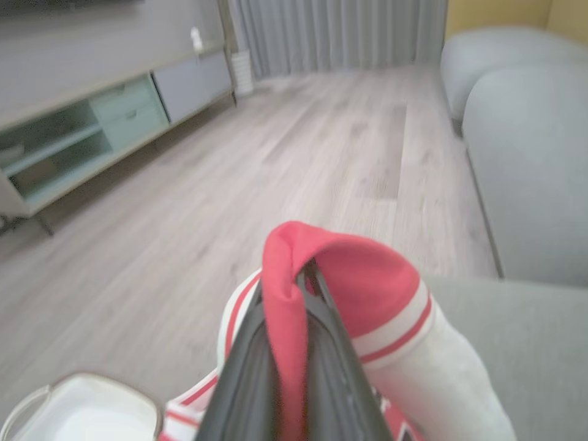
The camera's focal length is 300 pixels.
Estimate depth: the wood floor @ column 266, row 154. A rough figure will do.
1.74 meters.

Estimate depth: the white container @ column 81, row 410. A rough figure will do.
0.55 meters.

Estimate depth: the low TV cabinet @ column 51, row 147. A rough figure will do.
1.35 meters.

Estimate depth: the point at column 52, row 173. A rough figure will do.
1.53 meters.

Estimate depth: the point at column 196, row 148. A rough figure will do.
2.00 meters.

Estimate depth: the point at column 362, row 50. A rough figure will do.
3.19 meters.

